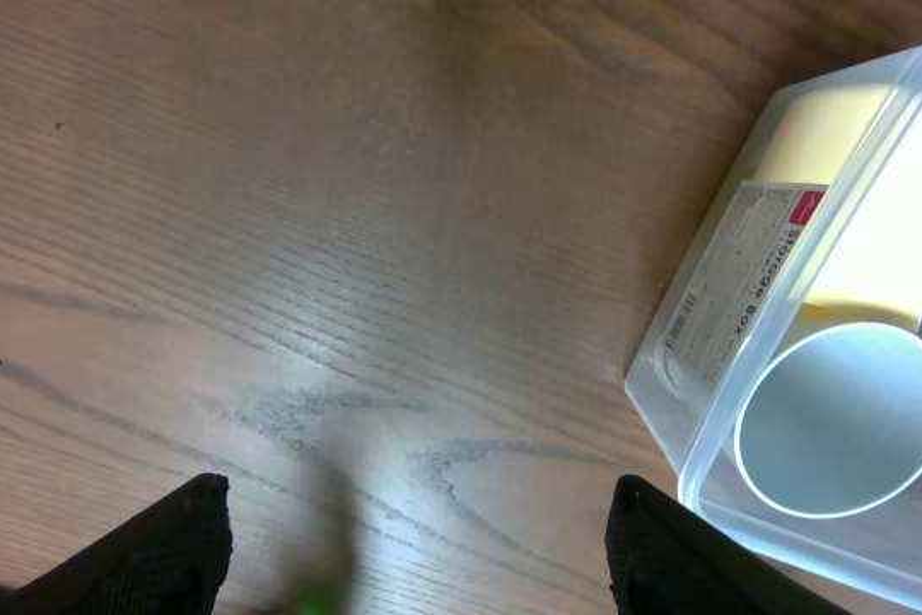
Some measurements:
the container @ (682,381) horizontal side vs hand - Right
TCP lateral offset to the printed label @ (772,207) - Right by 14cm
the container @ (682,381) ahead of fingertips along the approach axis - 12cm
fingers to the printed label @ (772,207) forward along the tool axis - 13cm
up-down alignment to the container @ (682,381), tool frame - Down by 5cm
